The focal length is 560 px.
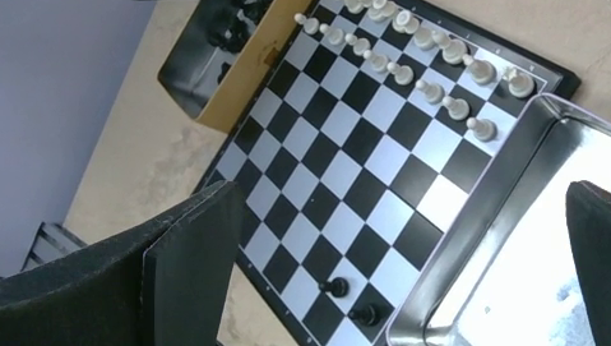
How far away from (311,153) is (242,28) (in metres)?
0.209

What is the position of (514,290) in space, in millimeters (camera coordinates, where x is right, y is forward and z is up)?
(137, 352, -78)

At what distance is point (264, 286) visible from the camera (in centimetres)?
48.9

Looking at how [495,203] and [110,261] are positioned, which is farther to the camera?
[495,203]

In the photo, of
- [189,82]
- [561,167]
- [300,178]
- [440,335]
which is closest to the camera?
[561,167]

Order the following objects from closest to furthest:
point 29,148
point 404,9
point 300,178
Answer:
point 404,9, point 300,178, point 29,148

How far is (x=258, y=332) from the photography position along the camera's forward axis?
503 mm

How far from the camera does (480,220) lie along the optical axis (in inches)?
14.47

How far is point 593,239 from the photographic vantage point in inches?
4.67

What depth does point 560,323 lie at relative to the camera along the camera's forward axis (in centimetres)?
32.7

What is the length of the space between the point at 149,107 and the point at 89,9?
164 millimetres

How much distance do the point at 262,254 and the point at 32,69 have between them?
1.415 feet

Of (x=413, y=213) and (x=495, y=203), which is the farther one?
(x=413, y=213)

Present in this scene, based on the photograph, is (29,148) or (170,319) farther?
(29,148)

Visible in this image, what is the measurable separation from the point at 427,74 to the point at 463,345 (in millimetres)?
202

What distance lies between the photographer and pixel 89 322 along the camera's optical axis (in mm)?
87

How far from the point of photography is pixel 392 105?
0.442 metres

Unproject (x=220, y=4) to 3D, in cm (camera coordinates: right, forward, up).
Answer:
(-9.2, 62.6, 18.6)

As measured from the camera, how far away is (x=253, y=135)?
21.55 inches

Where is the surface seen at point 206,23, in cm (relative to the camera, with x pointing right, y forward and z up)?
(-10.7, 62.9, 16.5)

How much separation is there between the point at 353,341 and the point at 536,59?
243 mm

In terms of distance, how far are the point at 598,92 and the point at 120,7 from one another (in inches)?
25.50

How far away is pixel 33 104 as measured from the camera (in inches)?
29.69
